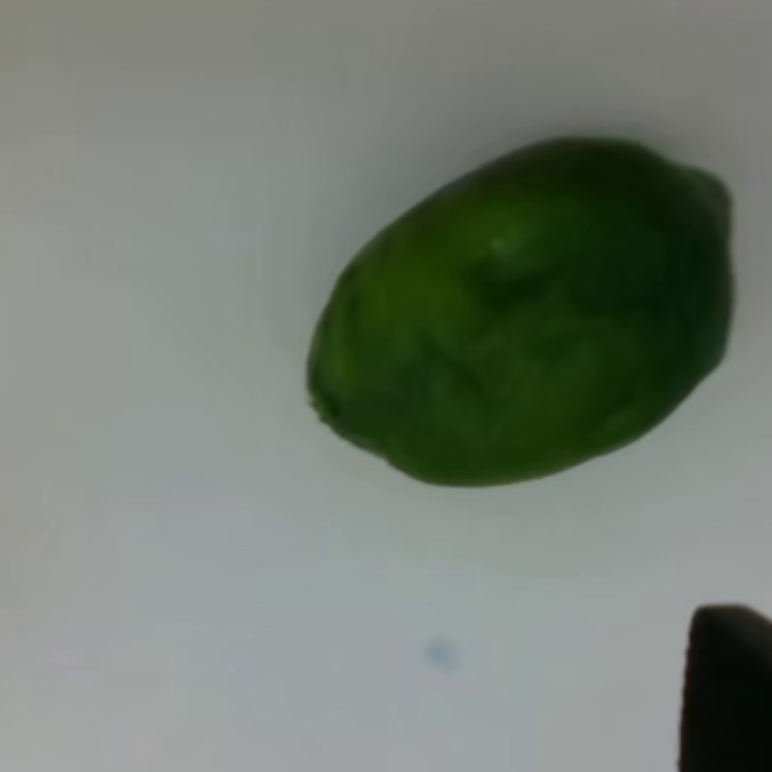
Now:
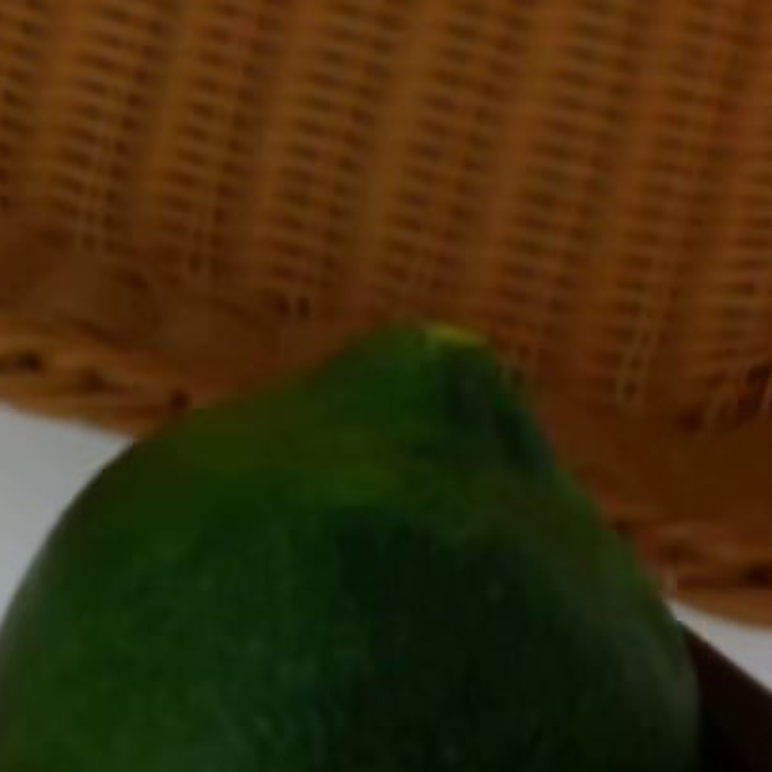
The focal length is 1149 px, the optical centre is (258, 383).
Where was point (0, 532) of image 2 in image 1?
[238, 179]
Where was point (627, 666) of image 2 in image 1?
on the gripper
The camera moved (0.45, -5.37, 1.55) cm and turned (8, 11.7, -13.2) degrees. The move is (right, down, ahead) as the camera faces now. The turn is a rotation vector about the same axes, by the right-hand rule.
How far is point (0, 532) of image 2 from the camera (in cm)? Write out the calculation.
Match in image 1: (238, 179)
Lens distortion: small
With the camera's turn undone = (238, 179) rotated by (-8, -11.7, 13.2) degrees = (33, 312)
Parallax in y = 312 - 532 = -220 px
Pixels from centre = 312 - 383 = -71 px
Depth = (focal length * move down - pixels from centre * move ahead) / parallax = (1149 * (-5.37) - (-71) * 1.55) / (-220) = (-6170.13 - (-110.05)) / (-220) = -6060.08 / (-220) = 27.5 cm
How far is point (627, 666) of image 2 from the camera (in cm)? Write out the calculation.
Match in image 1: it moves with the camera, so can't triangulate
Estimated depth: about 9.7 cm
